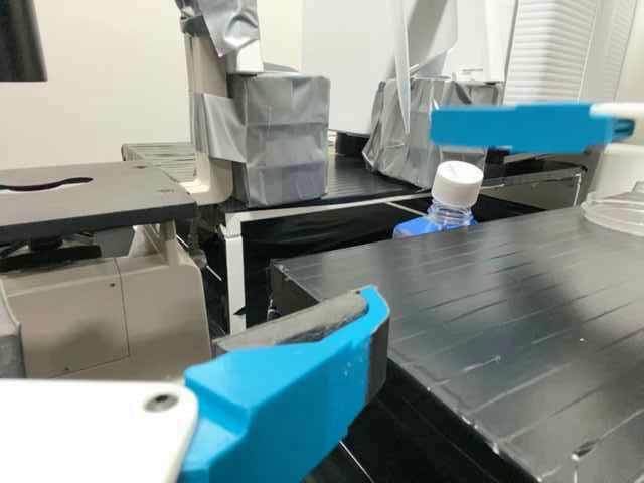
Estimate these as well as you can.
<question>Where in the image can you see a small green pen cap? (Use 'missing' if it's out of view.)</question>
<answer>missing</answer>
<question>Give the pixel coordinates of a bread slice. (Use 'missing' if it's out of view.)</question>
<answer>missing</answer>
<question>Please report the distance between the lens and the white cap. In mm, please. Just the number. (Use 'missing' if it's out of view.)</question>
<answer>359</answer>
